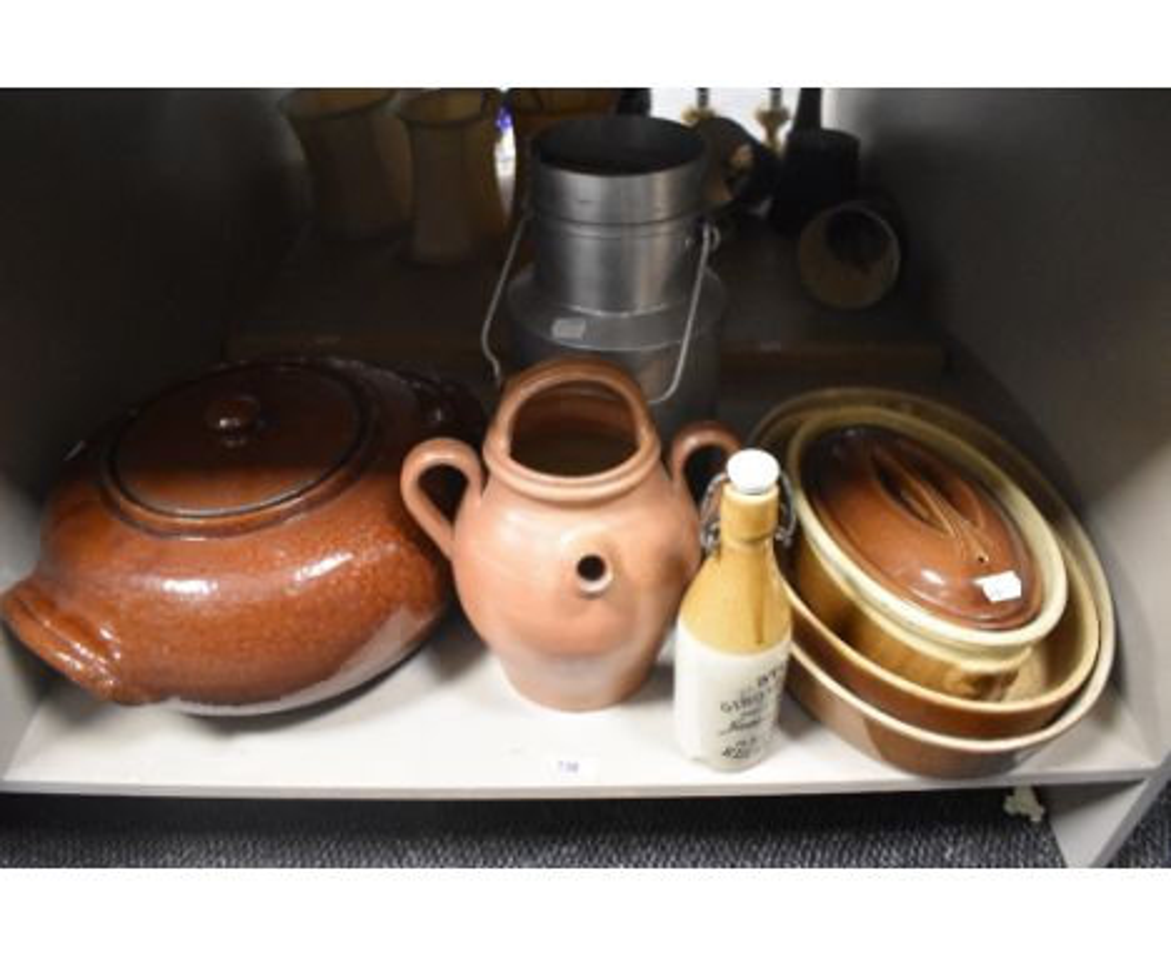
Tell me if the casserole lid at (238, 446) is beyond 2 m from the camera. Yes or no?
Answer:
no
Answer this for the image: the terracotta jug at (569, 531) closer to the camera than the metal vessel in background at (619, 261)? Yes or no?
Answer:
yes
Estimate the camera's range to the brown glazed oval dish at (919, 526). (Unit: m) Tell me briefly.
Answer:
Looks like 0.939 m.
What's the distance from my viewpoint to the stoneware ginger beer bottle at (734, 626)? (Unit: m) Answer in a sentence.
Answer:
That's 0.857 m.
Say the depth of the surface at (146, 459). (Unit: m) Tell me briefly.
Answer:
0.942 m from the camera.
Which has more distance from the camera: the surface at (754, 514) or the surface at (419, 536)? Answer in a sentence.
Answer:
The more distant is the surface at (419, 536).
